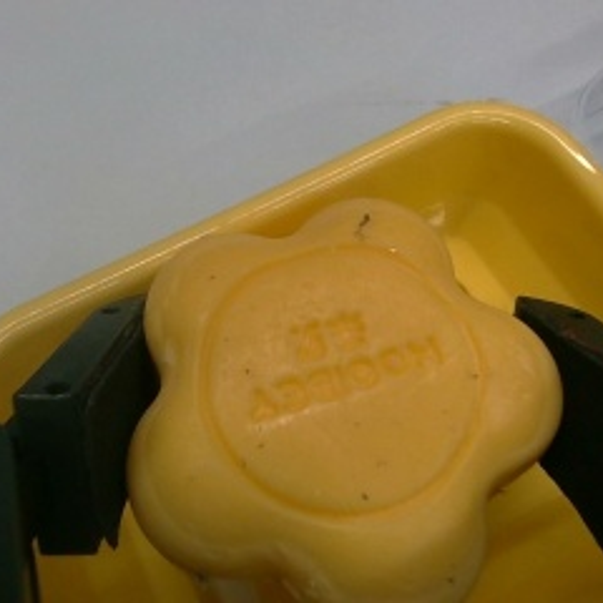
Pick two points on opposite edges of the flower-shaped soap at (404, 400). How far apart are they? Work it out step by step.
Physical size ≈ 5.1 cm
Endpoints: (157, 400), (561, 400)
Size in the image = 561 - 157 = 404 px
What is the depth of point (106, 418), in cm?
7.0
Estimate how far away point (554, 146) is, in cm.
10.5
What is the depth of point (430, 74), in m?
0.159
